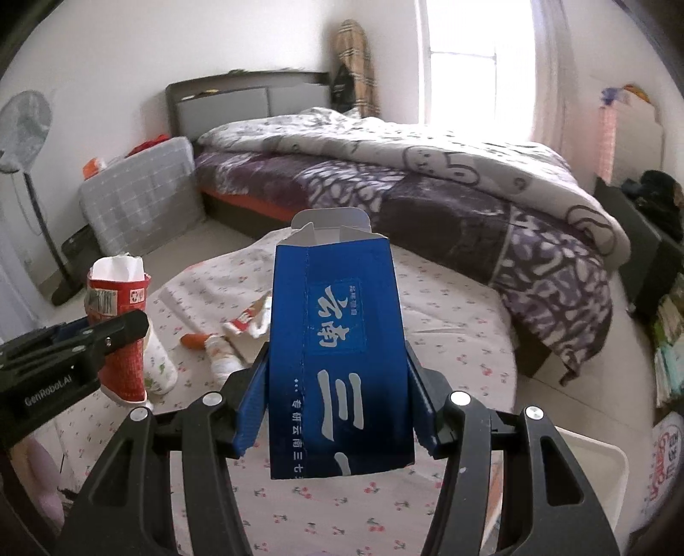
- Tell me how far into the scene the blue carton sits, measured from the camera. A rough figure will do. Use a full sentence.
- The depth of the blue carton is 98 mm.
- Jaw opening for the blue carton? A rough figure will do. Use a full sentence.
- For the blue carton, the width is 53 mm.
